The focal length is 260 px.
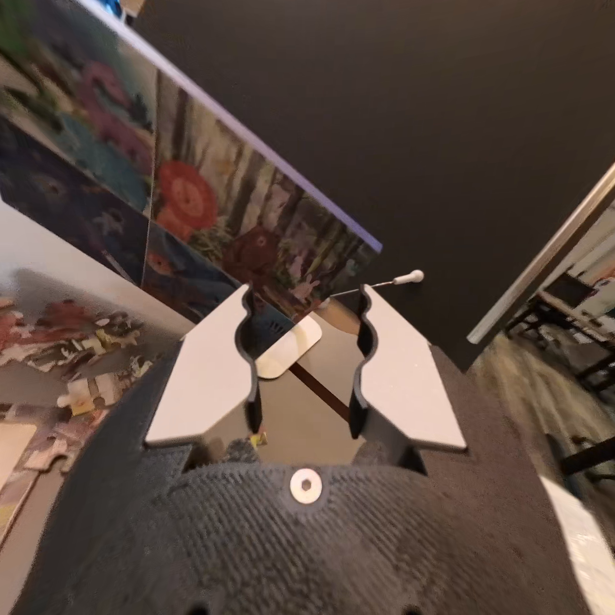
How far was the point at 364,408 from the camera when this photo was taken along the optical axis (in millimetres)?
71

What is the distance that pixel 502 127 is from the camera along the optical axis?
0.656ft

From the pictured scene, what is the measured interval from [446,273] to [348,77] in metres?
0.188

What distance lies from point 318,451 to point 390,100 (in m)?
0.331

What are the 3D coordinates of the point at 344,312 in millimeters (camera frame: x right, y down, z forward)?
(34, 4, 233)

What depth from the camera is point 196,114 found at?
0.462 ft

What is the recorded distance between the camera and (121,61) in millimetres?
135

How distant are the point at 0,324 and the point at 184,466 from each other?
0.947 ft

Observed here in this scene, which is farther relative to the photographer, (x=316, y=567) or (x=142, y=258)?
(x=142, y=258)

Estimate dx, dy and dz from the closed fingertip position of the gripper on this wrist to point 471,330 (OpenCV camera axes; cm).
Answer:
(13.3, 3.3, 5.7)

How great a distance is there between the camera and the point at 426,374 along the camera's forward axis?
0.079 metres

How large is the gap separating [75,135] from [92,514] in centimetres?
22.8

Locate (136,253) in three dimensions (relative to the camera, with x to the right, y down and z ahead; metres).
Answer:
(-0.149, -0.048, 0.226)

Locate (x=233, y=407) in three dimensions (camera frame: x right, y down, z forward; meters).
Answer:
(-0.019, 0.026, 0.068)

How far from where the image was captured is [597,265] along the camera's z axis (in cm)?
467.1

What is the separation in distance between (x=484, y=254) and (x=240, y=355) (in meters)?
0.211

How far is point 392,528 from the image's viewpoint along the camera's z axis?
0.045 meters

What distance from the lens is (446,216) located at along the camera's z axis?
21.1 cm

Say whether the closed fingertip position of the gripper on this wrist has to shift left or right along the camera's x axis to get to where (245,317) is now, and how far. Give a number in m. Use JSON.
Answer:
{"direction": "left", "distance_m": 0.025}

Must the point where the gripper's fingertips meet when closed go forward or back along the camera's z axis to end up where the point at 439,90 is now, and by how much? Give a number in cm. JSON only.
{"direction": "forward", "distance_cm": 5.5}

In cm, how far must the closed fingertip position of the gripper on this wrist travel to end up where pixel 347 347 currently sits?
29.3

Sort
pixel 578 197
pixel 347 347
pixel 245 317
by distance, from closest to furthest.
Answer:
1. pixel 245 317
2. pixel 578 197
3. pixel 347 347

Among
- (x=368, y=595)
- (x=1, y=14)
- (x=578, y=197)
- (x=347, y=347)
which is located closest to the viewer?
(x=368, y=595)

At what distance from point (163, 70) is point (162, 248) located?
118 millimetres

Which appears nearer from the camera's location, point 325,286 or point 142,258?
point 325,286

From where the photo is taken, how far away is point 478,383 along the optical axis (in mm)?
2108

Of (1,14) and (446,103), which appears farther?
(446,103)
